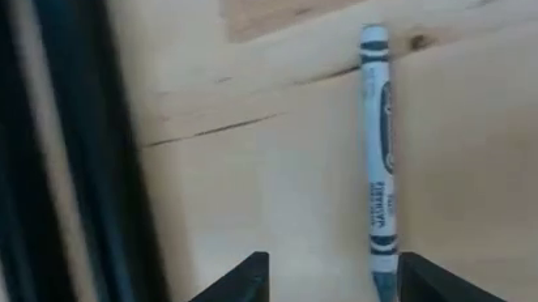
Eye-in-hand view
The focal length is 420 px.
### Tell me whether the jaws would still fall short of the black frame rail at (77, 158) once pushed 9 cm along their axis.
no

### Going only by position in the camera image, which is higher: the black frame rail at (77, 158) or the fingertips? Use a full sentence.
The black frame rail at (77, 158) is higher in the camera image.

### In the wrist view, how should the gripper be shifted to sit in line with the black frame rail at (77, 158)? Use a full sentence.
The horizontal and vertical correction to target the black frame rail at (77, 158) is 9.9 cm left and 1.4 cm up.

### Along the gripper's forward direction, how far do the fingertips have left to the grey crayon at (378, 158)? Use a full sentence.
Looking down the gripper's axis, the fingertips are behind the grey crayon at (378, 158) by 3.1 cm.

